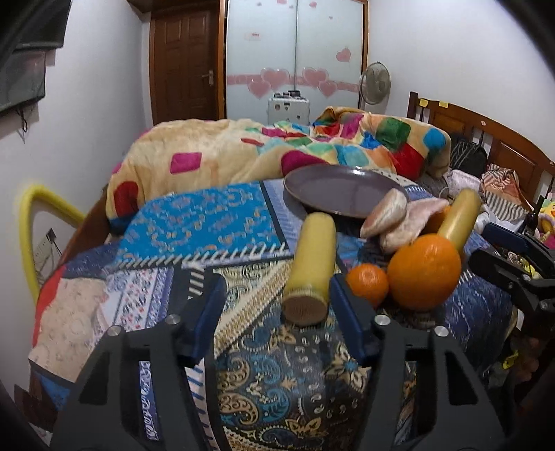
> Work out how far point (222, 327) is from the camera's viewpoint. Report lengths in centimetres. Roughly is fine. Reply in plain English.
Somewhere near 14 centimeters.
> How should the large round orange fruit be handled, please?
Gently, with a wide, light grip.
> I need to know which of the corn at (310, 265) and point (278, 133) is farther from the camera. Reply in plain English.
It's point (278, 133).
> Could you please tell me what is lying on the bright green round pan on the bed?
The round pan on the bed is actually dark grey rather than bright green, and its middle looks empty.
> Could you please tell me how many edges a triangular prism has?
A triangular prism has nine edges.
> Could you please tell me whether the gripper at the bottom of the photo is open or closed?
It is open, with its black fingers spread apart.
